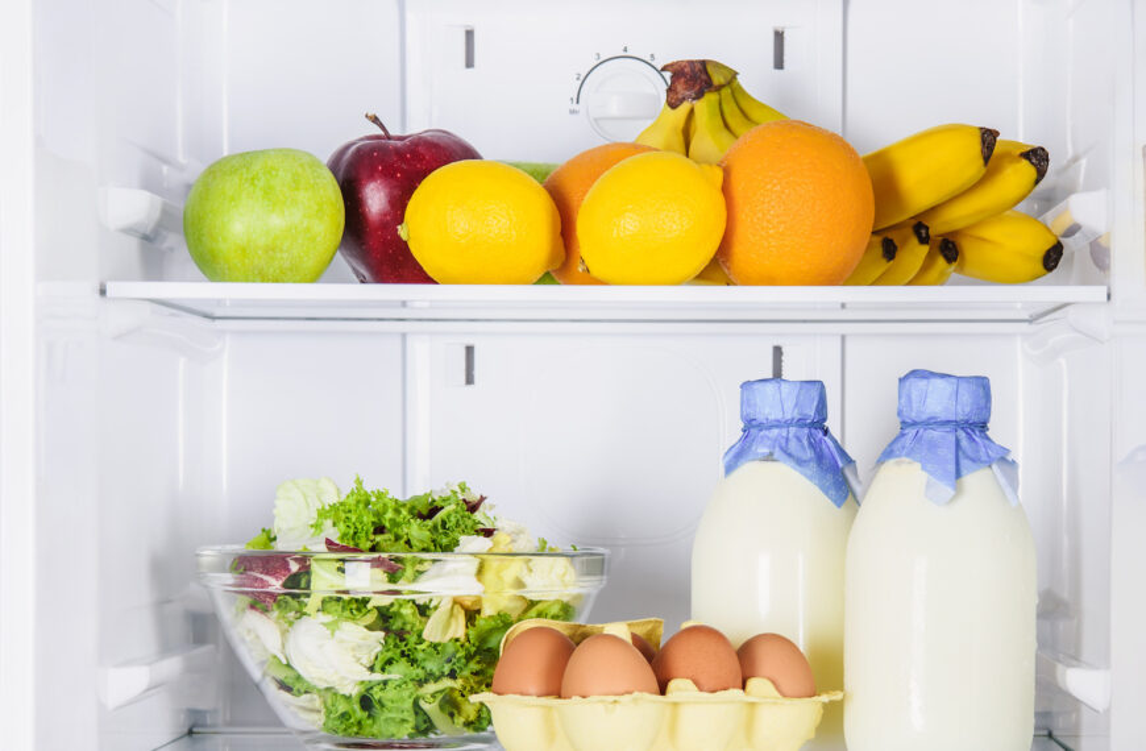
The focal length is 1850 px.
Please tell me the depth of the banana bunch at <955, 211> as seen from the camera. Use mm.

Roughly 1032mm.

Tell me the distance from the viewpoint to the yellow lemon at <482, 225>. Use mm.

The depth is 947mm.

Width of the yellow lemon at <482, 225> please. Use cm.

About 6.4cm across.

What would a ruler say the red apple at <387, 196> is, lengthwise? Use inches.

Looks like 3.3in.

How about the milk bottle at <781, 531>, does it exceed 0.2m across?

No.

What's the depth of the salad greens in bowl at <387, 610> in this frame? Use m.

About 0.933m from the camera.

